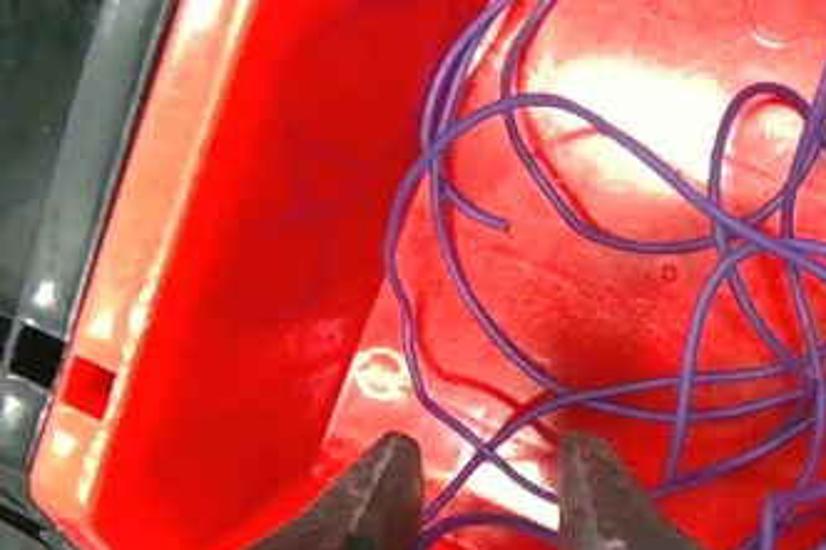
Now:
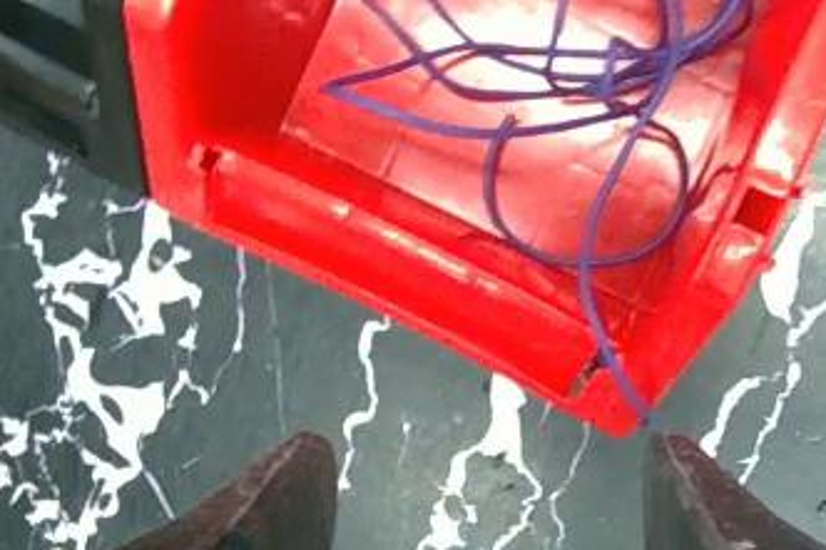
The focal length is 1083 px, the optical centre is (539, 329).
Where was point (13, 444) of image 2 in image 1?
out of view
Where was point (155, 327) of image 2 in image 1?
out of view
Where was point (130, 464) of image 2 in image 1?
out of view
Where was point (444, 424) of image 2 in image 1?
out of view
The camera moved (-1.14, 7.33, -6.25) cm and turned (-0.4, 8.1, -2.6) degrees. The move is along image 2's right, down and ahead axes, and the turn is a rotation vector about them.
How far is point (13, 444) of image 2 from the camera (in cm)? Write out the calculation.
Same point in image 1: out of view, so can't triangulate
Estimated depth ≈ 28.8 cm
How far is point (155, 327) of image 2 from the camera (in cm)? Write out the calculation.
Same point in image 1: out of view, so can't triangulate
Estimated depth ≈ 28.0 cm
